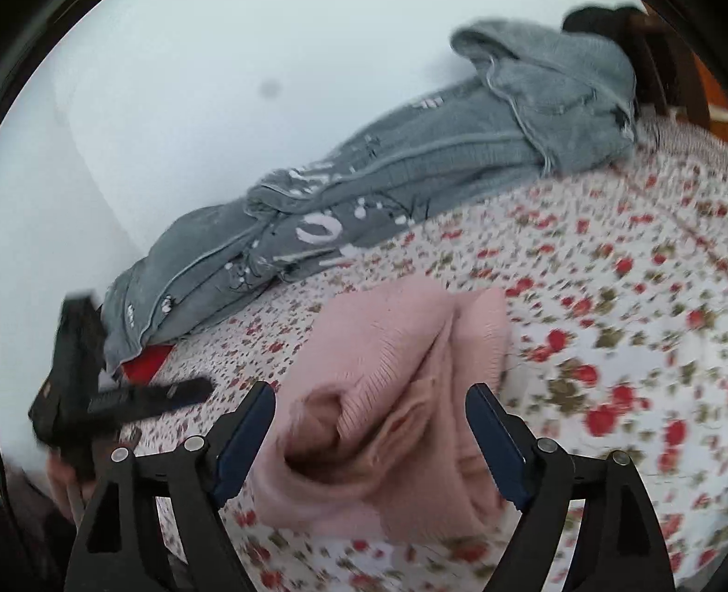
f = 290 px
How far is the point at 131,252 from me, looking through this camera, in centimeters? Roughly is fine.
107 centimeters.

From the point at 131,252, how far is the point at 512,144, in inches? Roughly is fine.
62 inches.

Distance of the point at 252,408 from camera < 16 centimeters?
Yep.

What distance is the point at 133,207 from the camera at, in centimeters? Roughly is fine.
94 centimeters.

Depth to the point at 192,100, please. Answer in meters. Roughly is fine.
0.69 meters.

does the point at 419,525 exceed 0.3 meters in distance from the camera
Nope.

